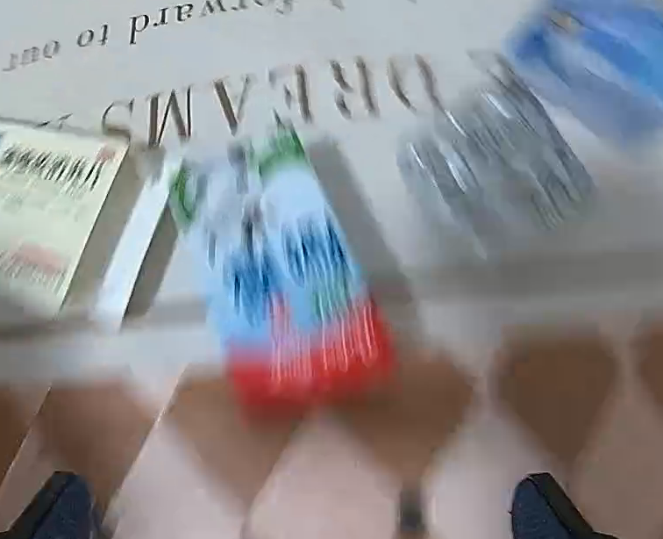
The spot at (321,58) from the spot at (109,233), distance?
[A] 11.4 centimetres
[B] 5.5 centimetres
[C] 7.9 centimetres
[A]
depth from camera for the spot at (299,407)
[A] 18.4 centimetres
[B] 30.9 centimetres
[A]
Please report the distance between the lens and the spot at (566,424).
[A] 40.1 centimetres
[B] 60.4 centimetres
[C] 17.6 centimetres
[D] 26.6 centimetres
[C]
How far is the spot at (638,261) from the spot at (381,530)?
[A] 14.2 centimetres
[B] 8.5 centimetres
[A]
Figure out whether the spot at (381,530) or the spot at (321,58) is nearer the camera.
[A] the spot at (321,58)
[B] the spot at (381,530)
[B]
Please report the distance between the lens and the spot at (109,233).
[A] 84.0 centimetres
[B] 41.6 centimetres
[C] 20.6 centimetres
[C]
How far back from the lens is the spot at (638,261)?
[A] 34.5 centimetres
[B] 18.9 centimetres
[B]
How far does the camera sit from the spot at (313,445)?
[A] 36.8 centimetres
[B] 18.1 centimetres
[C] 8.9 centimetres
[B]
